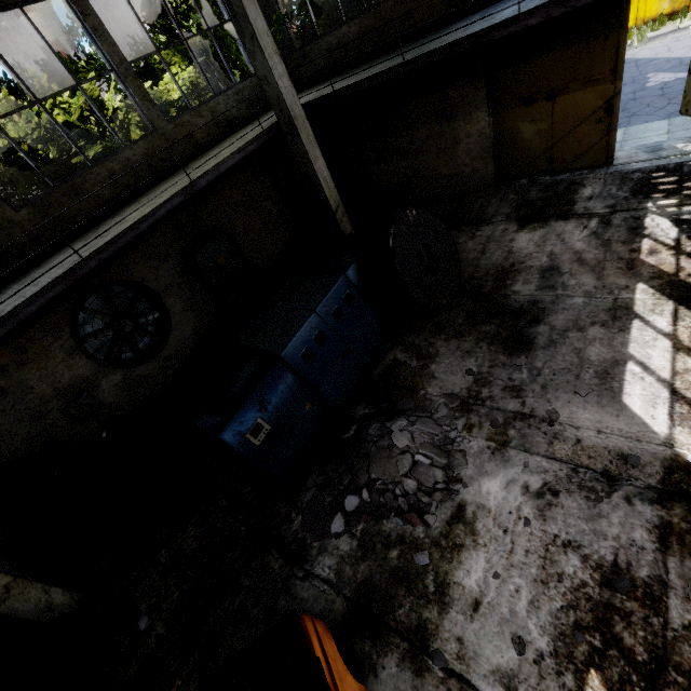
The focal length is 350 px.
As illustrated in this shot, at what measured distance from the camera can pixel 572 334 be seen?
586cm

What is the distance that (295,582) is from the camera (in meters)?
4.85

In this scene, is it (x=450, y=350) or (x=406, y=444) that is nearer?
(x=406, y=444)

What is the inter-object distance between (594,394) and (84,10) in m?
12.1

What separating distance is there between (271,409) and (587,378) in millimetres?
4864

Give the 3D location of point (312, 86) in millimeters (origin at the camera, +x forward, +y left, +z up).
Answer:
(10664, 1016, 7981)

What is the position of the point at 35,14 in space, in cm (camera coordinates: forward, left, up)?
(5856, 5261, 5609)

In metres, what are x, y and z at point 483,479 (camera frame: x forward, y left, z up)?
(4.82, -1.92, -1.88)

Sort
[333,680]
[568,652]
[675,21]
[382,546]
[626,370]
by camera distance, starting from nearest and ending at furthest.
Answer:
[333,680], [568,652], [382,546], [626,370], [675,21]

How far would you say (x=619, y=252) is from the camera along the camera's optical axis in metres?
6.71

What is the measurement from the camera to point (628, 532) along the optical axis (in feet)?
12.6

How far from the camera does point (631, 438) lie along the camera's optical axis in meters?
4.47

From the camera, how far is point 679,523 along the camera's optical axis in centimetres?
375

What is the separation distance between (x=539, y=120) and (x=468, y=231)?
321 centimetres

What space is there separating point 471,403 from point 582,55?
8.21 m

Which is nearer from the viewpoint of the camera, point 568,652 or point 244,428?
point 568,652

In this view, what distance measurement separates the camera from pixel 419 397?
6.18 m

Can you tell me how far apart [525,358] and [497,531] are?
2.86 meters

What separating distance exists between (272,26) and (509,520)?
13469 millimetres

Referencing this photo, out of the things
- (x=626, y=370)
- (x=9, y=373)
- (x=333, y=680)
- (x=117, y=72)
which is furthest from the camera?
(x=117, y=72)

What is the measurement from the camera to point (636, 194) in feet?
25.1

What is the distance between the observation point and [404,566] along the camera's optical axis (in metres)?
4.47

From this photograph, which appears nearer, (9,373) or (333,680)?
(333,680)
